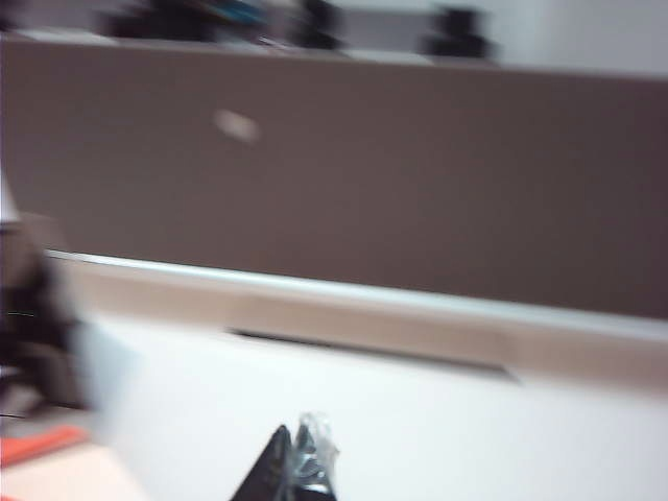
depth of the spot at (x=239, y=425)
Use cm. 51.7 centimetres
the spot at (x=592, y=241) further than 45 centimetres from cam Yes
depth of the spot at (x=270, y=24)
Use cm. 305.0 centimetres
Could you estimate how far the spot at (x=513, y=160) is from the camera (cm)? 60.0 centimetres
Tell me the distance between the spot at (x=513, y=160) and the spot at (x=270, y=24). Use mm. 2862 millimetres
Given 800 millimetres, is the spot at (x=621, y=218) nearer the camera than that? Yes
